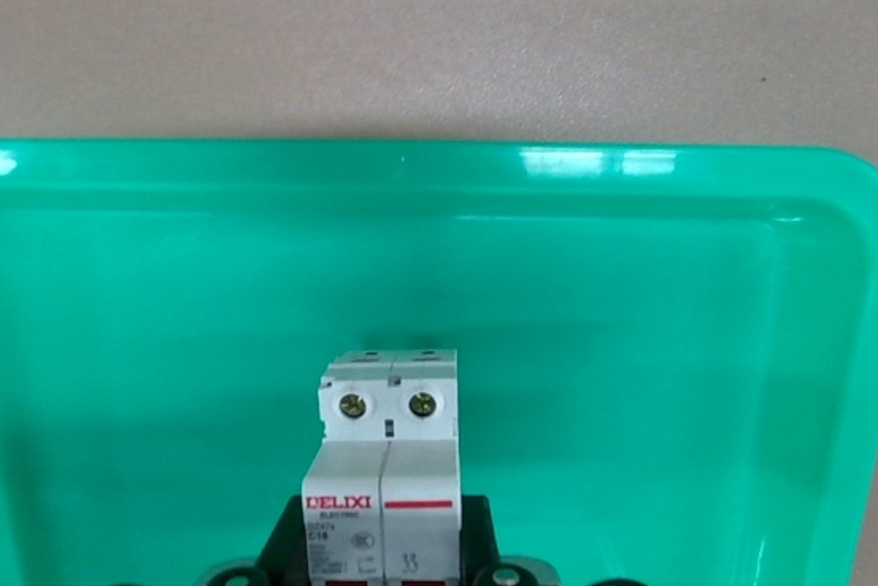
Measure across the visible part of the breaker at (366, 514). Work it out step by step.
Real span ≈ 3.6 cm
Edges: (304, 516), (461, 512)
Apparent span = sqrt((461 - 304)^2 + (516 - 512)^2) = 157 px
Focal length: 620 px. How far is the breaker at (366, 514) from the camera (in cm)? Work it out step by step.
Distance from the camera = focal length * real span / apparent span = 620 * 3.6 / 157 = 14.2 cm
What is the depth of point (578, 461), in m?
0.225
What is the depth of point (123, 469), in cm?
23.1
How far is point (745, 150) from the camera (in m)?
0.170
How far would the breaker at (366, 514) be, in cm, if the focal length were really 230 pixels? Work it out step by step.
Distance from the camera = focal length * real span / apparent span = 230 * 3.6 / 157 = 5.3 cm
